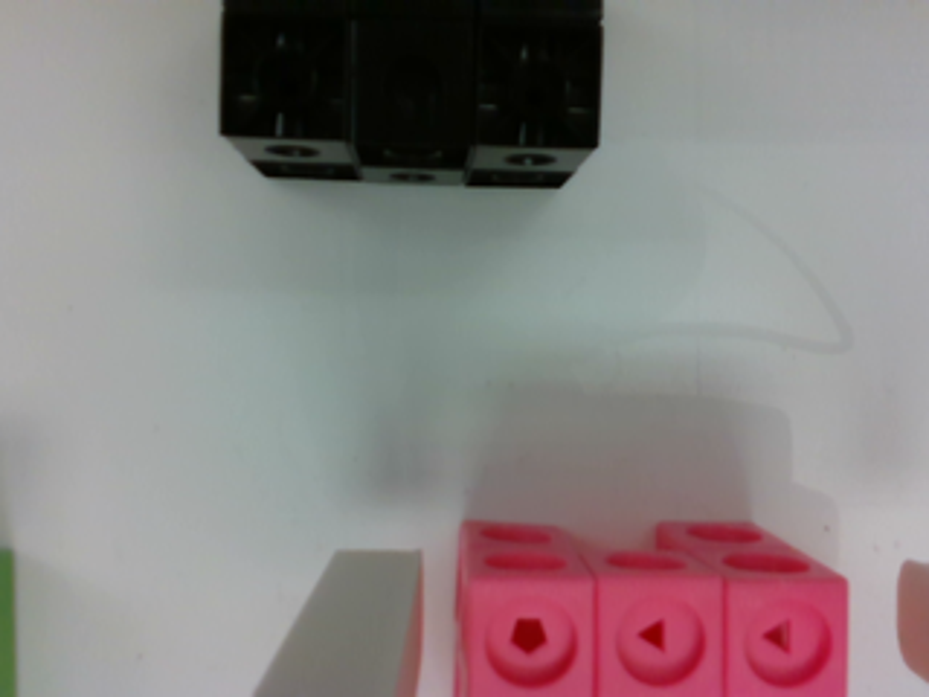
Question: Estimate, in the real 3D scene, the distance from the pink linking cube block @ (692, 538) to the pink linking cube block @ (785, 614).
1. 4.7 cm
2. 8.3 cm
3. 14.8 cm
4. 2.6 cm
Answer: 4. 2.6 cm

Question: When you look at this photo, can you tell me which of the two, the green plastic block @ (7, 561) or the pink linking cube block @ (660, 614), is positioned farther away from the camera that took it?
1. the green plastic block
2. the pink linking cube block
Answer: 1. the green plastic block

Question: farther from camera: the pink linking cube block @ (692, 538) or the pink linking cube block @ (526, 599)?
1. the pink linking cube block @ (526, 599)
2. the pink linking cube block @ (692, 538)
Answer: 2. the pink linking cube block @ (692, 538)

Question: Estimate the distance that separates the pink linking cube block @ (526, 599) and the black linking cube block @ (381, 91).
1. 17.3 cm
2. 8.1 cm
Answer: 2. 8.1 cm

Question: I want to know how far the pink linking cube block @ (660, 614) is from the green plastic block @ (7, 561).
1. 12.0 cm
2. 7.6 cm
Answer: 1. 12.0 cm

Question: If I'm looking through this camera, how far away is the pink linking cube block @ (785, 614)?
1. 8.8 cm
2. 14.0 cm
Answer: 2. 14.0 cm

